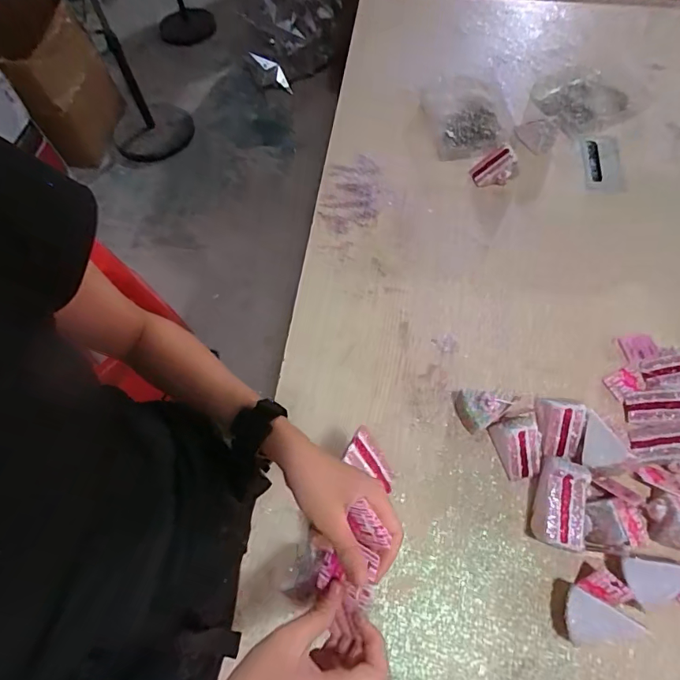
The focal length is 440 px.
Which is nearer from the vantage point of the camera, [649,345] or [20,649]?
[20,649]

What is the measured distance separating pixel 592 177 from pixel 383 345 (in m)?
0.587

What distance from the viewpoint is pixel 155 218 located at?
191.8 cm

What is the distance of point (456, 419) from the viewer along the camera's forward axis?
694 millimetres

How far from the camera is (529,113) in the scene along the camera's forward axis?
1002 mm

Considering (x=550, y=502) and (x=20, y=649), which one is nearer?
(x=20, y=649)

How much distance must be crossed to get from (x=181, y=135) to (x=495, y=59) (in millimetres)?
1522

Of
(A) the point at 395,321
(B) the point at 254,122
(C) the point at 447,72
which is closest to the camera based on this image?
(A) the point at 395,321

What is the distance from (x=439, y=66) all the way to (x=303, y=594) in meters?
1.312

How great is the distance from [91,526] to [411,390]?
1.624 ft

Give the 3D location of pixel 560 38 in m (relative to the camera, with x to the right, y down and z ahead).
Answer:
(0.590, -0.807, 1.170)

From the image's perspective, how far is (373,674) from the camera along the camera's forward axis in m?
0.312

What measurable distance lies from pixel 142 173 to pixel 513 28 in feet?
5.301

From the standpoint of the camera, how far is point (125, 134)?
2077 millimetres

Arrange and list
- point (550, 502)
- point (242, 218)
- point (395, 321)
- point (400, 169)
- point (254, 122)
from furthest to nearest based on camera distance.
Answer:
point (254, 122) → point (242, 218) → point (400, 169) → point (395, 321) → point (550, 502)

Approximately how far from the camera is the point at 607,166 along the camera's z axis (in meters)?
0.910

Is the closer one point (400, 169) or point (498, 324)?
point (498, 324)

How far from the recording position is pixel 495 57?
109.4 centimetres

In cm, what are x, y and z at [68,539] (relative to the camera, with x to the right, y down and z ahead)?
(-20.4, 15.0, 32.8)

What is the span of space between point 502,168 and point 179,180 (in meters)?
1.612

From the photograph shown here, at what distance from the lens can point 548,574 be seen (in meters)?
0.596

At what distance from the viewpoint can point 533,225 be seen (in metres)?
0.835

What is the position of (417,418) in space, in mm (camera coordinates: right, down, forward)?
(124, 126, 701)
